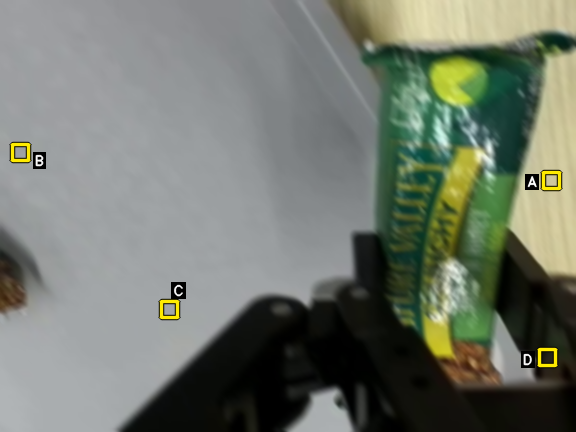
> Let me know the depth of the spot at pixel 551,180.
The spot at pixel 551,180 lies at roughly 24.7cm from the camera.
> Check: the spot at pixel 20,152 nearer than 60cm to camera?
Yes.
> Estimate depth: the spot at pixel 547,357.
The distance between the camera and the spot at pixel 547,357 comes out to 11.4cm.
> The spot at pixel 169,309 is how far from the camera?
The spot at pixel 169,309 lies at roughly 28.1cm from the camera.
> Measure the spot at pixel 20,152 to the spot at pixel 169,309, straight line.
Going straight from the spot at pixel 20,152 to the spot at pixel 169,309 covers 10.1cm.
